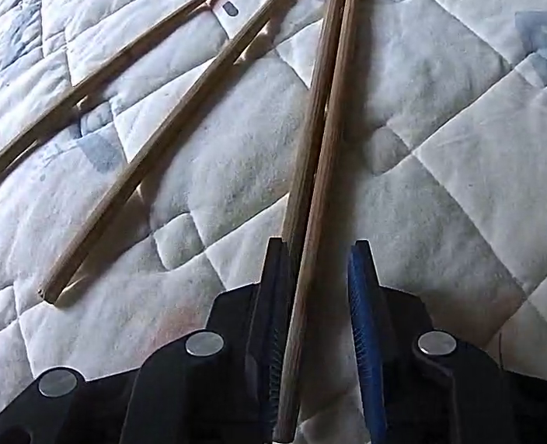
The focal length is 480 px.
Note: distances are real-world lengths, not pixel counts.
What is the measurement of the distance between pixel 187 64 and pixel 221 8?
40mm

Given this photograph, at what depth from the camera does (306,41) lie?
0.197 metres

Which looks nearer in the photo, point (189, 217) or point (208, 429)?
point (208, 429)

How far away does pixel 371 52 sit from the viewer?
0.186 metres

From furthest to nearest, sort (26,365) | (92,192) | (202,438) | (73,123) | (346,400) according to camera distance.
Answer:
1. (73,123)
2. (92,192)
3. (26,365)
4. (346,400)
5. (202,438)

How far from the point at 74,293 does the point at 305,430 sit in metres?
0.091

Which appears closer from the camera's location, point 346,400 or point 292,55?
point 346,400

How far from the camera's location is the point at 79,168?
0.186 metres

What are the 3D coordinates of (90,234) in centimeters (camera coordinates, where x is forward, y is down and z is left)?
(16.4, 0.6, 6.6)

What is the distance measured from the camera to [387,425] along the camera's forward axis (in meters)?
0.071

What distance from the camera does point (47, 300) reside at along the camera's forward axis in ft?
0.507

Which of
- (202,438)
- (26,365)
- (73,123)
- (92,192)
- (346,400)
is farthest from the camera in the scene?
(73,123)

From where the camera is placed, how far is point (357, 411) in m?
0.125

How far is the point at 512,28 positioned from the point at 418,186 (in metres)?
0.095

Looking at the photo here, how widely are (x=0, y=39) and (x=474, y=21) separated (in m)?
0.282

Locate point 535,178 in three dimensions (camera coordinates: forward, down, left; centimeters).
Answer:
(14.4, -1.2, -8.8)

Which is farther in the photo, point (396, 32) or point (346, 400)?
point (396, 32)

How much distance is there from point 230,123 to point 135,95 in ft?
0.176

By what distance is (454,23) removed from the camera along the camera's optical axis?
18.6cm

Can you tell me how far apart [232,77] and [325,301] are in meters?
0.105

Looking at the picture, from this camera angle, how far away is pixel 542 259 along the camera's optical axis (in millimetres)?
131

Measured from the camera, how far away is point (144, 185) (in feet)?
0.575

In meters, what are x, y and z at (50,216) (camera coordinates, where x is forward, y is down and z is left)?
(0.176, 0.001, 0.089)
